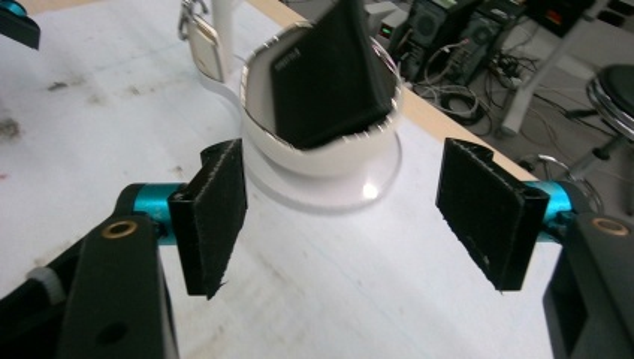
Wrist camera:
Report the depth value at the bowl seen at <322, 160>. The depth is 9.6 inches.
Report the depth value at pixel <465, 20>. The depth is 55.1 inches.
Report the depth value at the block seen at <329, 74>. The depth is 9.5 inches.
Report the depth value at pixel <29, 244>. The depth is 9.3 inches.
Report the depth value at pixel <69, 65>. The depth is 13.8 inches.
